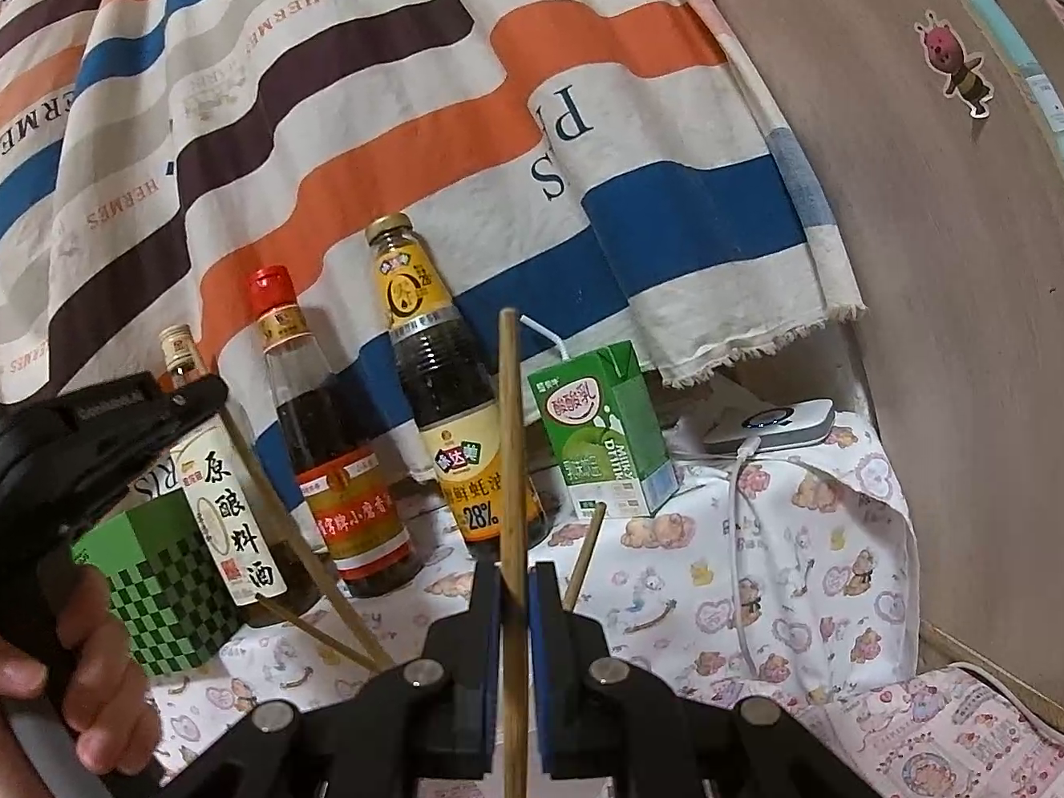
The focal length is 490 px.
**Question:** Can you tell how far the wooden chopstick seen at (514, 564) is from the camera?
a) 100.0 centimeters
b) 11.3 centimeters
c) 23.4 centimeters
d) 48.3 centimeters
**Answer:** b

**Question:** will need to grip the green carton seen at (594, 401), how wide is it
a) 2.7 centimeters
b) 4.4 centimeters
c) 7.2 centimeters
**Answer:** c

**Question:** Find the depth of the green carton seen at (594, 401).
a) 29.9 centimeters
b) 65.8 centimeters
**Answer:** a

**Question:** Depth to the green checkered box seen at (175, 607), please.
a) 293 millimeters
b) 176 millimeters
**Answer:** a

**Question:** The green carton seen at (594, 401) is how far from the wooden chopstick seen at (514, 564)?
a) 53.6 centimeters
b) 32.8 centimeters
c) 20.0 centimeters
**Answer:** c

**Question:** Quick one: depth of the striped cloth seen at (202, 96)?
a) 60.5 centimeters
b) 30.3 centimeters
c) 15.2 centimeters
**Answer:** b

